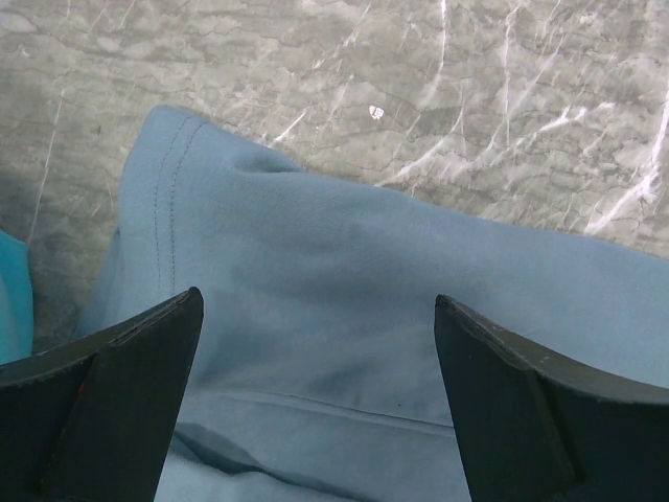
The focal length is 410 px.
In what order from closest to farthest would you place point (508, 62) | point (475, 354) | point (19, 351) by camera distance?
point (475, 354), point (19, 351), point (508, 62)

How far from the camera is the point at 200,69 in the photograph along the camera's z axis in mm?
188

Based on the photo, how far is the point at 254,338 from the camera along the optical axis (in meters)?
0.189

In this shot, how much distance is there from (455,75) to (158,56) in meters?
0.141

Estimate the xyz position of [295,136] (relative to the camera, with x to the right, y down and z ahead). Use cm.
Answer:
(-1.8, -5.5, 19.3)

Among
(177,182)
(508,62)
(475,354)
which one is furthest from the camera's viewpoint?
(508,62)

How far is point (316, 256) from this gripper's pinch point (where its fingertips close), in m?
0.041

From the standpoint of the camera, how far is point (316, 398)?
19.4 cm

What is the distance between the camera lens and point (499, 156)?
20.2 cm

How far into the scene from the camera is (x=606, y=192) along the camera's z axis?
208mm

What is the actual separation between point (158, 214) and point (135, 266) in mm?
26

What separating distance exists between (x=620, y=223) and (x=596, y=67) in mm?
80

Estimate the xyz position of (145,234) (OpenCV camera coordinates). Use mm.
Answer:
(-84, -8, 182)

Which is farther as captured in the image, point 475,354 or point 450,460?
point 450,460

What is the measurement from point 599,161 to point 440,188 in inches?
3.36

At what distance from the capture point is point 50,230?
18.4 centimetres

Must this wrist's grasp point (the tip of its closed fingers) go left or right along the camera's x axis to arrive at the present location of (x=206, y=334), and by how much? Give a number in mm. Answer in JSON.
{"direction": "left", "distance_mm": 52}

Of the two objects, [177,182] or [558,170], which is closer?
[177,182]

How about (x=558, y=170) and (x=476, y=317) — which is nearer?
(x=476, y=317)

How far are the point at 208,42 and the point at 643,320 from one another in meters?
0.251

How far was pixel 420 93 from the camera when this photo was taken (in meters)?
0.198

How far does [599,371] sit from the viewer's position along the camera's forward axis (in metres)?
0.080

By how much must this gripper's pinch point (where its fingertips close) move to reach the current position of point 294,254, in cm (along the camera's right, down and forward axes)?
(-1.2, -1.7, 3.7)

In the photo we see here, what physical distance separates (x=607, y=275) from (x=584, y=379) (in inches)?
6.19

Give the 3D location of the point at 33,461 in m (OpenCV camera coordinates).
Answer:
(-0.050, 0.035, 0.068)

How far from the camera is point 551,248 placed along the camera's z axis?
20.0cm

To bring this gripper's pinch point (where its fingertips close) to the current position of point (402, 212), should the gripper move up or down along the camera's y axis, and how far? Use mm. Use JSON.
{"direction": "up", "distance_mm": 37}
